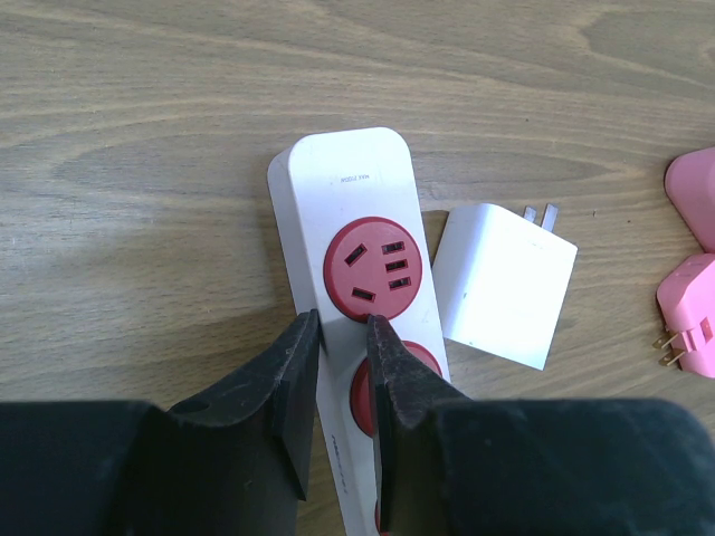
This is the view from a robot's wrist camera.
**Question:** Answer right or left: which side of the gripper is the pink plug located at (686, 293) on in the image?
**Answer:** right

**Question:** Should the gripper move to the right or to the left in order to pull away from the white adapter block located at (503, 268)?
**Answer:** left

